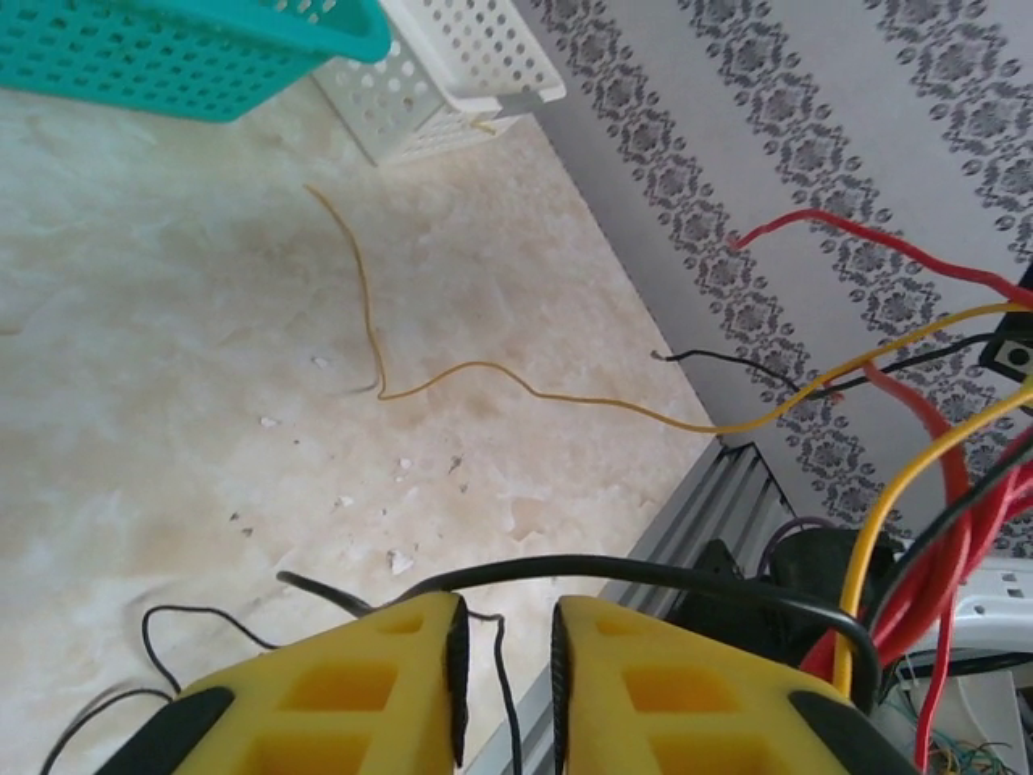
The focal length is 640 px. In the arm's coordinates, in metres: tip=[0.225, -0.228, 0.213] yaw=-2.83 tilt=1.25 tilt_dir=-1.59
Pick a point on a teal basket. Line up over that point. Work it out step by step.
Teal basket: pixel (205, 60)
Going straight down, the gripper lands at: (81, 758)
Offset right in the picture ≈ -0.073 m (as if seen from straight overhead; perspective puts the point's pixel right of the landing spot)
Offset up in the picture ≈ 0.269 m
Picture right, in the arm's axes = (cos(yaw), sin(yaw)) = (cos(-2.83), sin(-2.83)) = (-0.952, -0.307)
Picture up, in the arm's axes = (-sin(yaw), cos(yaw)) = (0.307, -0.952)
Move = offset right · picture right + offset up · picture up = -0.073 · (-0.952, -0.307) + 0.269 · (0.307, -0.952) = (0.152, -0.234) m
New position = tip + move = (0.225, -0.228) + (0.152, -0.234) = (0.377, -0.462) m
Length of the move = √(0.152² + (-0.234)²) = 0.279 m
Already lined up (within 0.02 m)? 0.279 ≥ 0.02, so no
